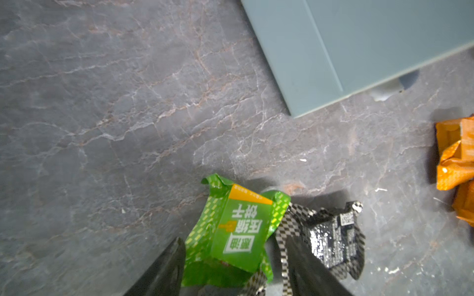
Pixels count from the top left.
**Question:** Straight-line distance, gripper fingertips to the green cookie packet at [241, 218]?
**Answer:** about 13 mm

